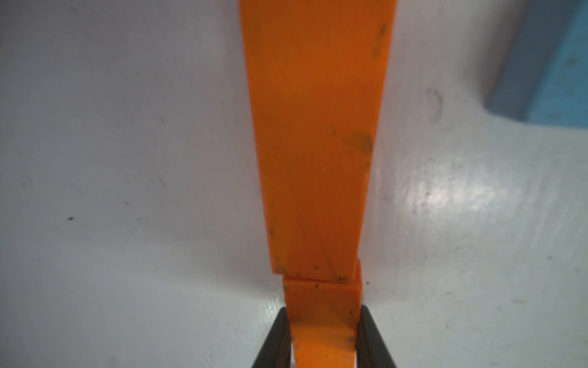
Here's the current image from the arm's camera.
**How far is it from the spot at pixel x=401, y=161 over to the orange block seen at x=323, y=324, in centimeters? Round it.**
6 centimeters

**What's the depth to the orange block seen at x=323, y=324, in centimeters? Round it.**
8 centimeters

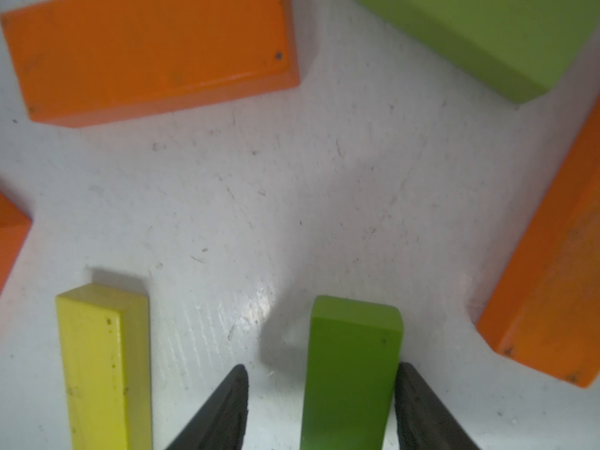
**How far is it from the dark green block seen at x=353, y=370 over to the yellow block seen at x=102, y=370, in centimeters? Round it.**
10 centimeters

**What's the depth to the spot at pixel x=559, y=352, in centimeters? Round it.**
7 centimeters

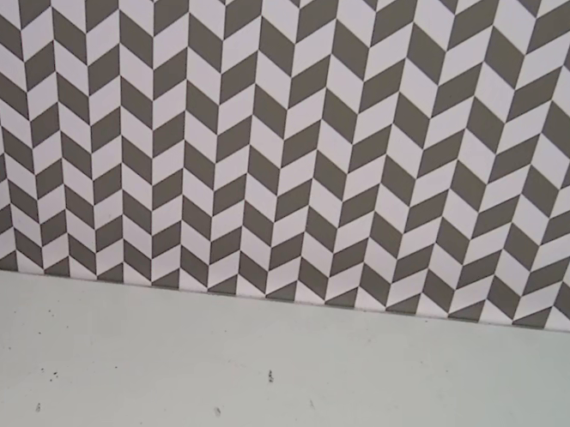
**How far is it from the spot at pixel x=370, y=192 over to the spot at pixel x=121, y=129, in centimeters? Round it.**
20 centimeters

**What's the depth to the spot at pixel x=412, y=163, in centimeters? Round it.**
48 centimeters

